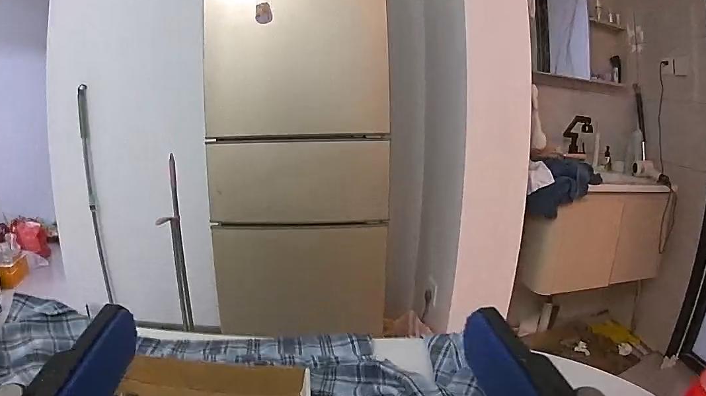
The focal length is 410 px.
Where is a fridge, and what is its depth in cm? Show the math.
Pixel: (296, 55)
Edge pixels: (206, 107), (389, 104)
Span in pixels = √((389 - 206)² + (107 - 104)²) = 183 px
Actual span ≈ 51.4 cm
Distance = focal length × actual span / span in pixels = 410 × 51.4 / 183 = 115.2 cm
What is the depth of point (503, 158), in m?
1.180
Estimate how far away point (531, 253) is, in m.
1.298
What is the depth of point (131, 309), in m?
1.814
